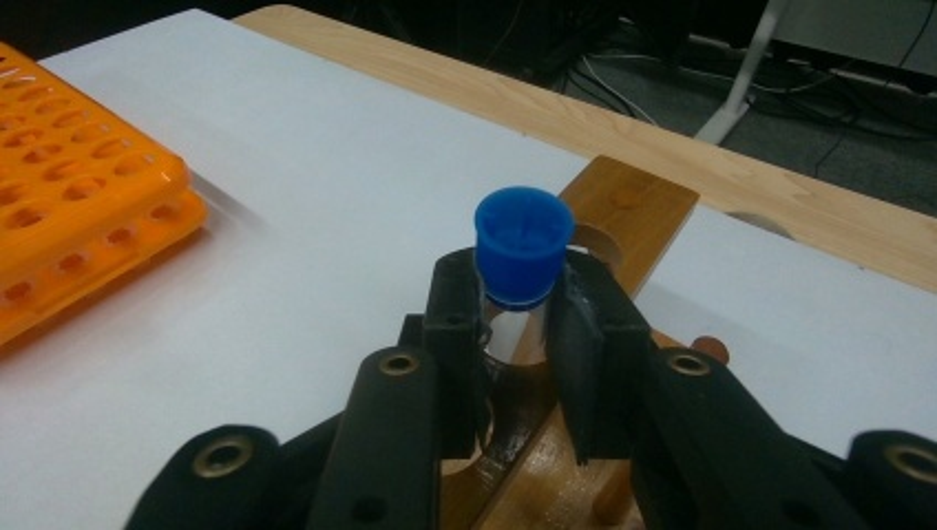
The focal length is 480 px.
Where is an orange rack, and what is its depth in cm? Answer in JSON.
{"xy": [98, 202], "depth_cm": 20.6}
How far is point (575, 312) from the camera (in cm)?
8.0
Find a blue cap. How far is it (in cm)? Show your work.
Position in the image: (522, 215)
Edges: (476, 249), (564, 249)
Apparent size = 564 − 476 = 88 px
True size ≈ 1.4 cm
Distance = focal length × true size ÷ apparent size = 480 × 1.4 ÷ 88 = 7.6 cm
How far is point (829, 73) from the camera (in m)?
1.61
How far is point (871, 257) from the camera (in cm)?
27.1
